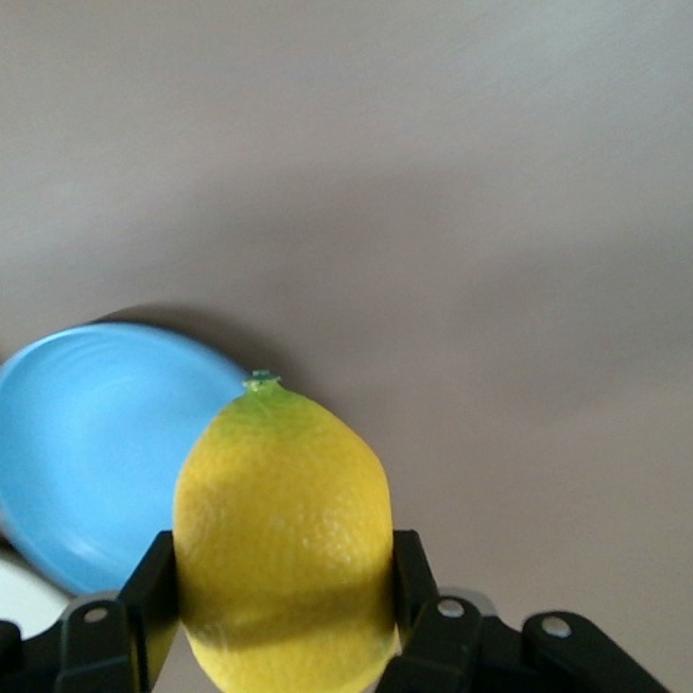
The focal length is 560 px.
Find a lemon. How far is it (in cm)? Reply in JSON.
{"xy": [282, 501], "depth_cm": 13.2}
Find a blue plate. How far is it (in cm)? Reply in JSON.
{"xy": [88, 422], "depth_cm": 33.1}
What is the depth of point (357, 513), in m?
0.137
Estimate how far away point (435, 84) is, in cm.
24.4
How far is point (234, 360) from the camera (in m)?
0.309
